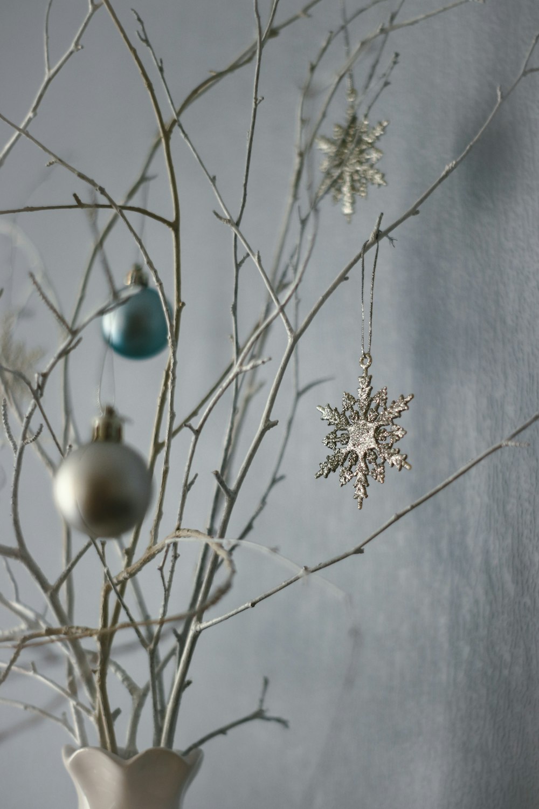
- the small glitter snowflake ornament @ (364, 436) longest visible dimension (centimetres): 10
- the vase rim overall length (centimetres): 9
- the blue bauble @ (137, 325) - width (centimetres): 5
- grip width for the small glitter snowflake ornament @ (364, 436) (centimetres): 5
- the thin twig @ (242, 721) range from camera (centimetres): 75
- sensor-to-small glitter snowflake ornament @ (364, 436) distance (centimetres): 73
